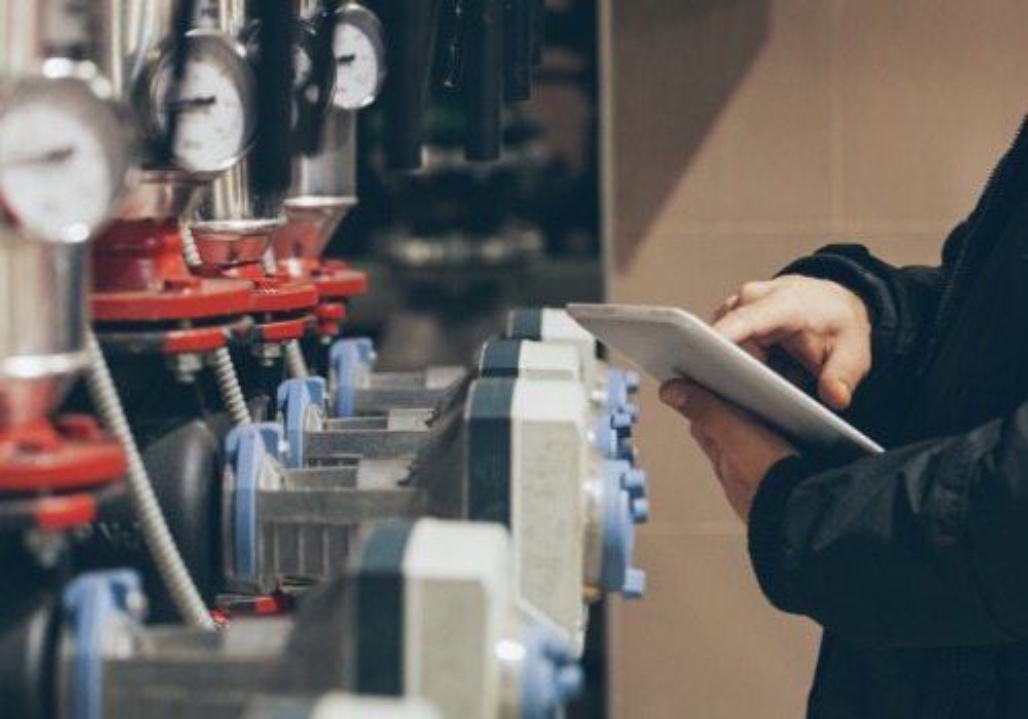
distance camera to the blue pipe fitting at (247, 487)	195.3 centimetres
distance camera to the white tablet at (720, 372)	217.6 centimetres
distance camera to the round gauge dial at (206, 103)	191.2 centimetres
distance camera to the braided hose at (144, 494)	186.2 centimetres
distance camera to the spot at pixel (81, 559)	192.9 centimetres
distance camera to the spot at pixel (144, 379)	195.7 centimetres
